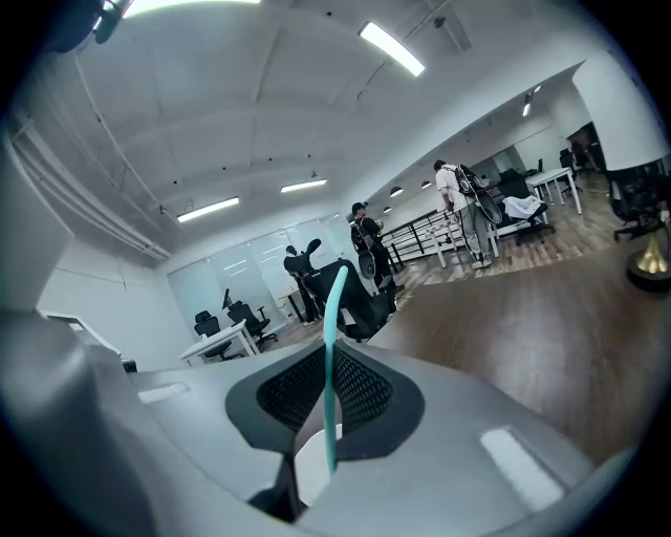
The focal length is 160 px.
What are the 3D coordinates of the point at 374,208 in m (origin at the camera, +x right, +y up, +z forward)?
(1.406, 1.961, 5.235)

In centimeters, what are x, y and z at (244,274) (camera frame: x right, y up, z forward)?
(-217.1, -23.3, 355.3)

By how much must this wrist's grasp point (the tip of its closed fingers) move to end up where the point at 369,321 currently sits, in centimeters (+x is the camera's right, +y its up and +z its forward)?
(27.4, -37.8, 104.1)

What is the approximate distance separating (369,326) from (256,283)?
3294mm

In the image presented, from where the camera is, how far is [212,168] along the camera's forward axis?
7.964 ft

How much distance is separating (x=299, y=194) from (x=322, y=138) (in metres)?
1.780

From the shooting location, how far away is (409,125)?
239.1cm

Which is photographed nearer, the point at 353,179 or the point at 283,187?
the point at 283,187

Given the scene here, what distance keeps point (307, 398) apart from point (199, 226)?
463.7 centimetres

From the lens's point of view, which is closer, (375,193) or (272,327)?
(272,327)

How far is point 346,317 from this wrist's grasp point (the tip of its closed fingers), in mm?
1176

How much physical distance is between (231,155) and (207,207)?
113.8 centimetres

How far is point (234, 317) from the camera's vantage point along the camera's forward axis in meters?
2.883

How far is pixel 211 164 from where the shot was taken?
232.9cm

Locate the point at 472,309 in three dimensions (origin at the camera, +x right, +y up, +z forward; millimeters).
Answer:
(339, -111, 309)

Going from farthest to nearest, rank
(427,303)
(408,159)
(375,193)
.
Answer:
(375,193) > (408,159) > (427,303)

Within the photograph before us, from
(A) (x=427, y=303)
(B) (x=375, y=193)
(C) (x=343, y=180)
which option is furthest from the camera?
(C) (x=343, y=180)

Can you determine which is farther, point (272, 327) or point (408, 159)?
point (272, 327)

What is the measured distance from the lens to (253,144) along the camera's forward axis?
8.101ft

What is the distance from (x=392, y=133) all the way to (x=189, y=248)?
5.316m

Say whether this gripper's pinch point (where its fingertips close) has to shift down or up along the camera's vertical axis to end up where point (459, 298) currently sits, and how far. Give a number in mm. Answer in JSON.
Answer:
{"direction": "down", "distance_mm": 44}

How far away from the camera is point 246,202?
12.416ft

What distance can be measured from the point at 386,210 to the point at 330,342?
5.830 metres

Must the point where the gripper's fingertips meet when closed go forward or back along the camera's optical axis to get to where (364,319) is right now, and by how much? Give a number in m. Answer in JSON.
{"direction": "forward", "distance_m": 1.050}

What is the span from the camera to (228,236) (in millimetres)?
3487

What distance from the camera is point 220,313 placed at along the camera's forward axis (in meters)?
3.112

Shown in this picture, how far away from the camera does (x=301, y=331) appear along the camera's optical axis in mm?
2842
